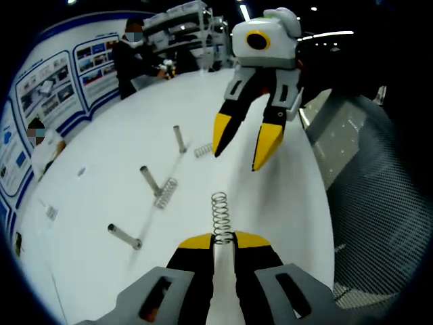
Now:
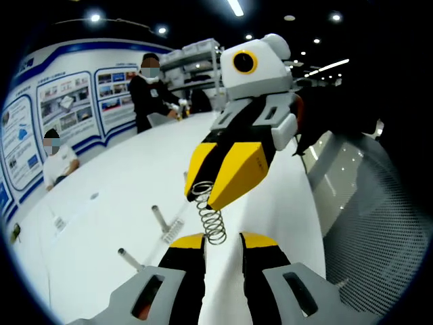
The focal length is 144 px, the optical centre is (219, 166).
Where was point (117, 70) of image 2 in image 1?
[96, 42]
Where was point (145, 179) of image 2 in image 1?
[132, 142]
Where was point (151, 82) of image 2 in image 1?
[135, 47]
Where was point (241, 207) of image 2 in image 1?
[239, 161]
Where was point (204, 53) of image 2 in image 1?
[191, 14]
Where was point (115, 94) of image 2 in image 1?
[96, 66]
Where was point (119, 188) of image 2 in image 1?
[106, 157]
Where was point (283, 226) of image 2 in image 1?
[285, 182]
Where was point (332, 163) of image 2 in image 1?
[332, 118]
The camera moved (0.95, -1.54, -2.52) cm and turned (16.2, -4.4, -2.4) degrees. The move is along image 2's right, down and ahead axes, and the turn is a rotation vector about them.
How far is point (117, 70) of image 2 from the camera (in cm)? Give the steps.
Match in image 1: (96, 42)
Lens distortion: too large to triangulate
Estimated depth ≈ 152.8 cm
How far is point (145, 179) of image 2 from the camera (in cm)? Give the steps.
Match in image 1: (132, 142)
Lens distortion: too large to triangulate
Estimated depth ≈ 39.6 cm
